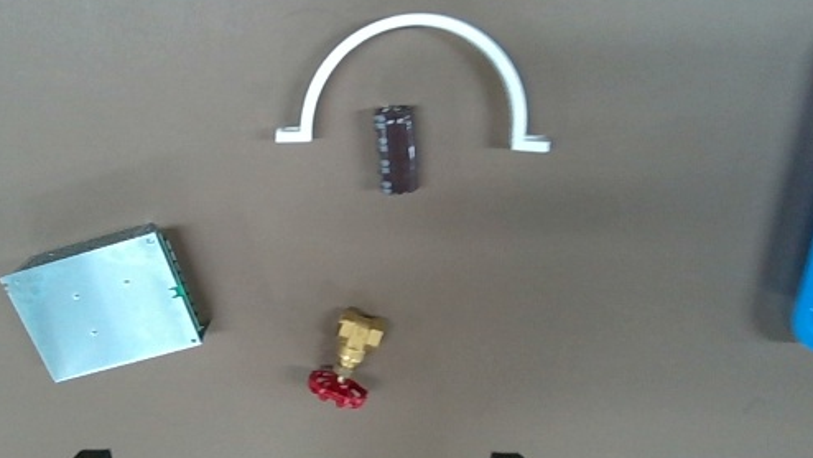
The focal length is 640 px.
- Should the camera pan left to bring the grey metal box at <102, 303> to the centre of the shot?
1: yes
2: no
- 1
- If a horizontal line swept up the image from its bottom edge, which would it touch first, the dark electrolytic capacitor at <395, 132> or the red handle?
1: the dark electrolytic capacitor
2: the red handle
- 2
